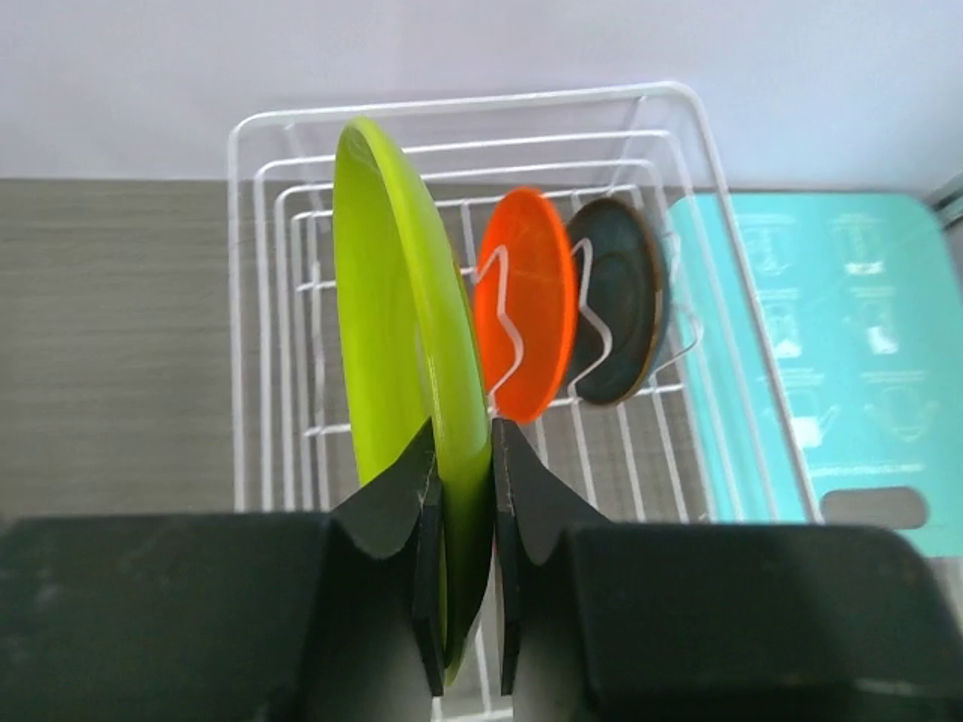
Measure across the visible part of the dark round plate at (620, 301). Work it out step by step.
Physical span ~ 12.8 cm
Edges: (616, 404), (620, 199)
Apparent span = sqrt((620 - 616)**2 + (404 - 199)**2) = 205 px
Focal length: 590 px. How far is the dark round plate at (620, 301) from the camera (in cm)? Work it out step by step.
Distance from the camera = focal length * physical span / apparent span = 590 * 12.8 / 205 = 36.8 cm
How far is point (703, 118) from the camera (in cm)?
38.9
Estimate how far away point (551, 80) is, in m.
0.386
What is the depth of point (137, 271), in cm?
45.4
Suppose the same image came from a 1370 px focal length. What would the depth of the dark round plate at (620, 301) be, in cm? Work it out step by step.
Distance from the camera = focal length * physical span / apparent span = 1370 * 12.8 / 205 = 85.5 cm
